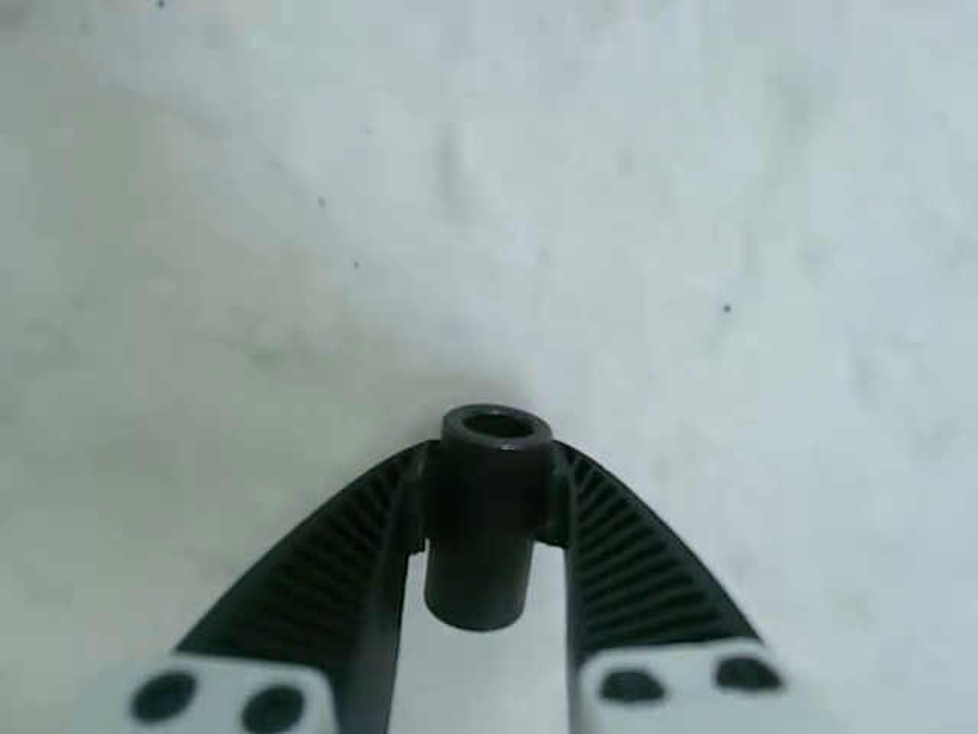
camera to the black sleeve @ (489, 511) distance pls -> 4.4 in
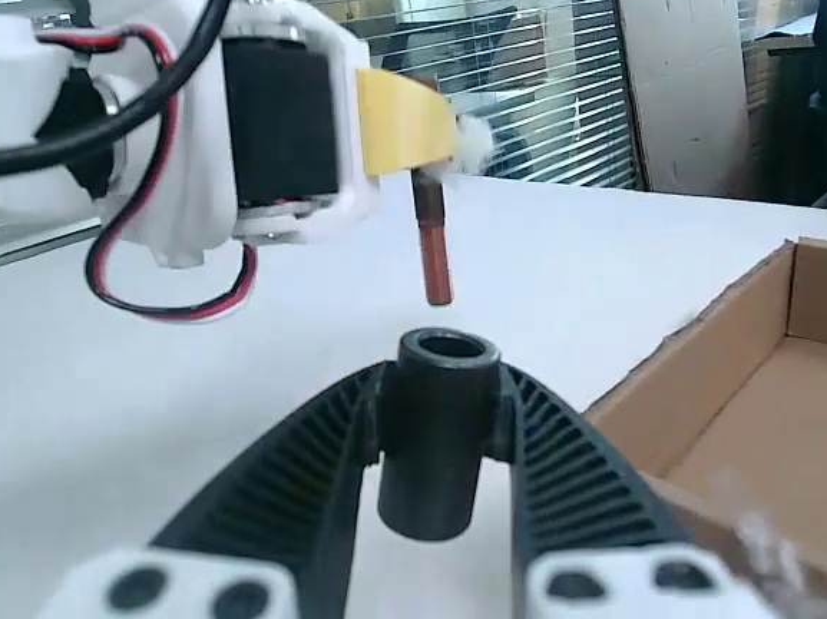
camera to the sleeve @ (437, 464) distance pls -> 4.5 in
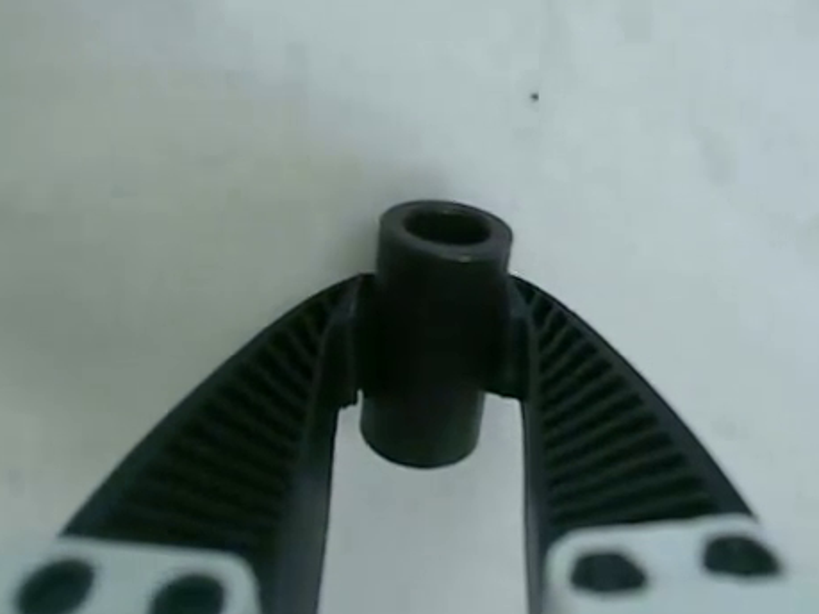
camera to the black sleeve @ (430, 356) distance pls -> 4.5 in
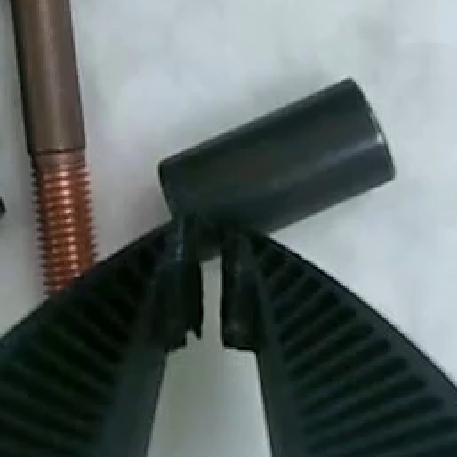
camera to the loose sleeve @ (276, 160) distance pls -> 4.7 in
